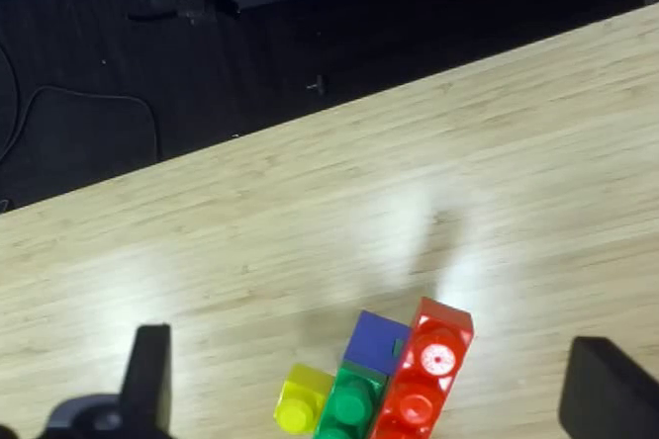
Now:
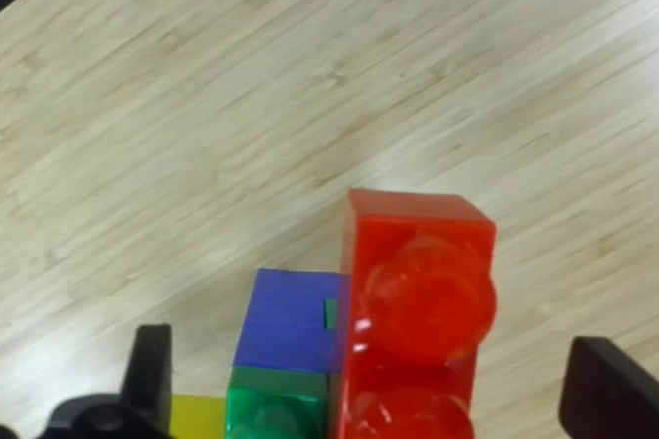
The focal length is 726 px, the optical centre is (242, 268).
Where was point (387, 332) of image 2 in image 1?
[420, 367]
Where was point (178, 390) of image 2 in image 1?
[293, 364]
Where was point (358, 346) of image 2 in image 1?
[405, 362]
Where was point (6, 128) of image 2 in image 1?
[245, 191]
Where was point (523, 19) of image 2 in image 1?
[551, 218]
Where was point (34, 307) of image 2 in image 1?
[226, 292]
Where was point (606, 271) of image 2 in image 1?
[563, 371]
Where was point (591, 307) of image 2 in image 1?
[549, 389]
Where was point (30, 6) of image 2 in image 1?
[280, 132]
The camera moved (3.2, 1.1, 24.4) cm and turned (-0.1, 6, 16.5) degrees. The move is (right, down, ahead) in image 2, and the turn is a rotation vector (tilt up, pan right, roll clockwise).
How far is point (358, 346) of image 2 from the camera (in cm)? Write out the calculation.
Match in image 1: (405, 362)
Lens distortion: small
Without the rotation = (405, 362) rotated by (0.1, -6, -16.5) degrees = (347, 320)
Disparity in y = 320 − 346 = -26 px
Pixels from centre = 320 − 268 = 52 px
Depth = (focal length × move down − pixels from centre × move ahead) / disparity = (726 × 1.1 − 52 × 24.4) / (-26) = (798.6 − 1268.8) / (-26) = -470.2 / (-26) = 18.1 cm
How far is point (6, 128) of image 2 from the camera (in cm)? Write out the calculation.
Match in image 1: (245, 191)
Lens distortion: small
Without the rotation = (245, 191) rotated by (0.1, -6, -16.5) degrees = (147, 202)
Disparity in x = 147 − 6 = 141 px
Pixels from centre = 147 − 242 = -95 px
Depth = (focal length × move right − pixels from centre × move ahead) / disparity = (726 × 3.2 − (-95) × 24.4) / 141 = (2323.2 − (-2318)) / 141 = 4641.2 / 141 = 32.9 cm
